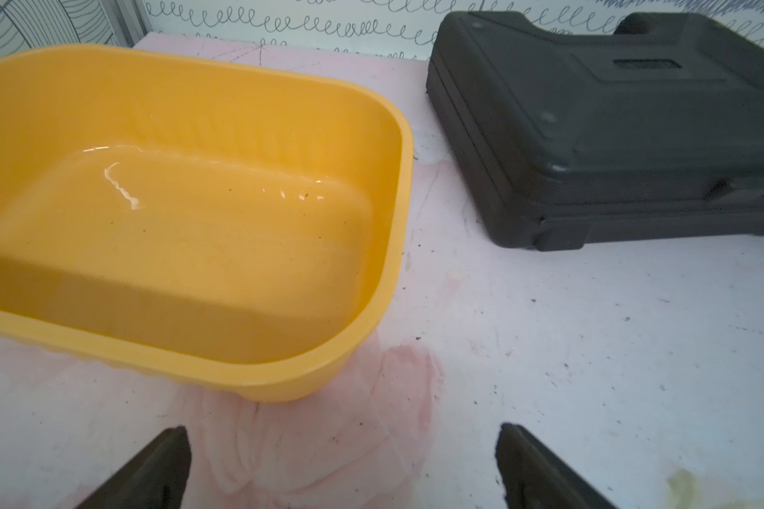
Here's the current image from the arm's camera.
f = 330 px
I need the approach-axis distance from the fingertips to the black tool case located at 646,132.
118 mm
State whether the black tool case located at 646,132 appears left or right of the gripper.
right
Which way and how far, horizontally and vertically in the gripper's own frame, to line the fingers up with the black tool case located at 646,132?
right by 158 mm, up by 67 mm
